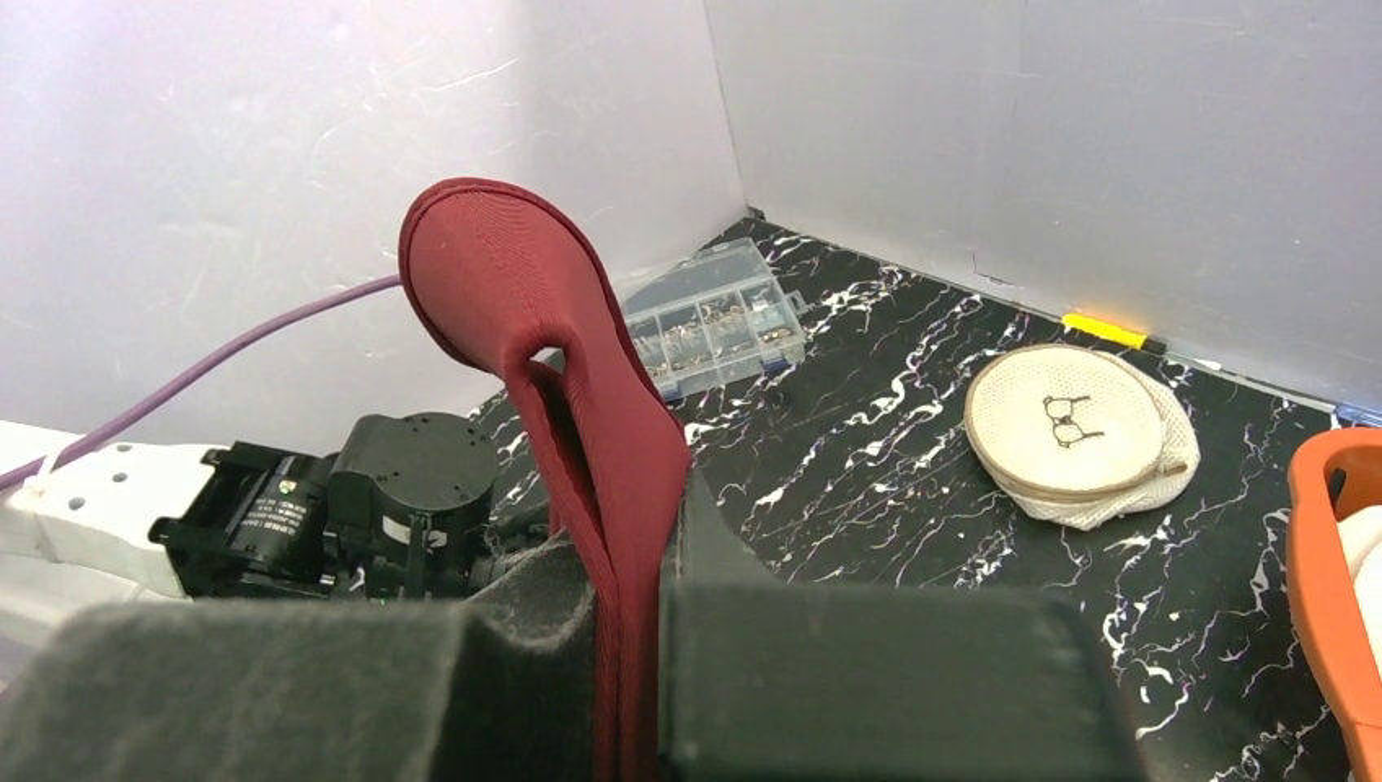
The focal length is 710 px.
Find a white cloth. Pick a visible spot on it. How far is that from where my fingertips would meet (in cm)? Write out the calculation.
Where the fingertips would meet: at (654, 482), depth ≈ 14.9 cm
White cloth: at (1078, 427), depth ≈ 61.0 cm
Forward = object depth - fingertip depth = 61.0 - 14.9 = 46.1 cm
Right of the fingertips ≈ 34.3 cm
Down from the fingertips ≈ 0.8 cm
Straight-line distance = sqrt(forward^2 + right^2 + down^2) = sqrt(46.1^2 + 34.3^2 + 0.8^2) = 57.5 cm
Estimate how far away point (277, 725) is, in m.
0.03
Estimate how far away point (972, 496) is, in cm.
61.4
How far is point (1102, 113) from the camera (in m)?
0.62
